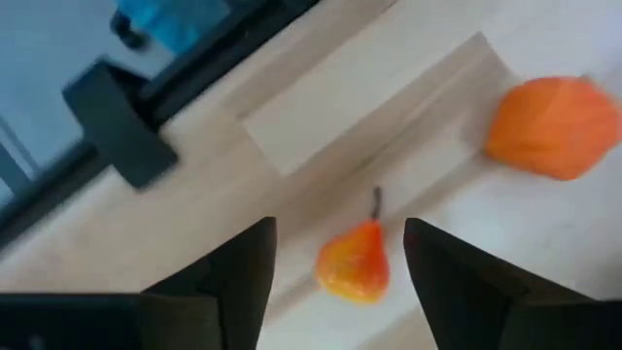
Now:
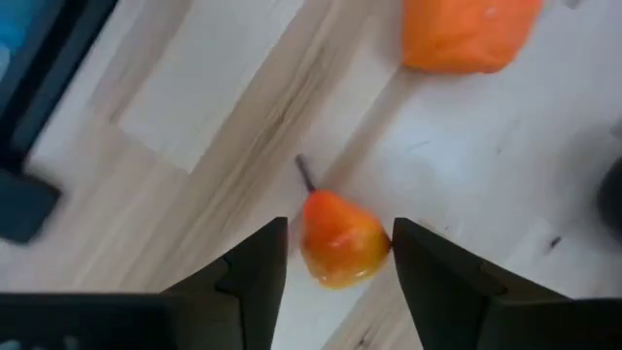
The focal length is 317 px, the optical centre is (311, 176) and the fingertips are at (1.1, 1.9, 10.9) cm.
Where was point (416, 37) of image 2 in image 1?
[503, 135]
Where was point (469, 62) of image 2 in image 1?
[544, 166]
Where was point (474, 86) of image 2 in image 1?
[542, 185]
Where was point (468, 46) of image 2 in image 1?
[547, 154]
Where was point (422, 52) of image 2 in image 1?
[506, 146]
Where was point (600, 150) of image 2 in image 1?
out of view
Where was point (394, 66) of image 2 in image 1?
[472, 150]
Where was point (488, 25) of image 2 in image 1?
[569, 145]
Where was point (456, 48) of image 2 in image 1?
[536, 152]
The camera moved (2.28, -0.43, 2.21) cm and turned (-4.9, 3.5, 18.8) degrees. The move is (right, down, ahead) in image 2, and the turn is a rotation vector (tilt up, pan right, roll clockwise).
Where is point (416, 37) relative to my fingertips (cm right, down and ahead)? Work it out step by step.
In image 1: (503, 135)
Lens distortion: small
Without the rotation = (503, 135) rotated by (4.9, -3.5, -18.8) degrees = (454, 53)
Parallax in x = 454 − 416 = 38 px
Pixels from centre = 454 − 311 = 143 px
Depth = (focal length × move right − pixels from centre × move ahead) / parallax = (317 × 2.28 − 143 × 2.21) / 38 = (722.76 − 316.03) / 38 = 406.73 / 38 = 10.7 cm
Right of the camera = (x − centre x) × depth / focal length = (416 − 311) × 10.7 / 317 = 3.5 cm
Down from the camera = (y − centre y) × depth / focal length = (37 − 176) × 10.7 / 317 = -4.7 cm
From the fingertips = (right, down, depth) − fingertips = (3.5, -4.7, 10.7) − (1.1, 1.9, 10.9) = (2.4, -6.6, -0.2) cm
Between the fingers? no
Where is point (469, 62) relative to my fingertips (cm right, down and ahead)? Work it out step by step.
In image 1: (544, 166)
Lens distortion: small
Without the rotation = (544, 166) rotated by (4.9, -3.5, -18.8) degrees = (500, 70)
Parallax in x = 500 − 469 = 31 px
Pixels from centre = 500 − 311 = 189 px
Depth = (focal length × move right − pixels from centre × move ahead) / parallax = (317 × 2.28 − 189 × 2.21) / 31 = (722.76 − 417.69) / 31 = 305.07 / 31 = 9.8 cm
Right of the camera = (x − centre x) × depth / focal length = (469 − 311) × 9.8 / 317 = 4.9 cm
Down from the camera = (y − centre y) × depth / focal length = (62 − 176) × 9.8 / 317 = -3.5 cm
From the fingertips = (right, down, depth) − fingertips = (4.9, -3.5, 9.8) − (1.1, 1.9, 10.9) = (3.8, -5.4, -1.1) cm
Between the fingers? no
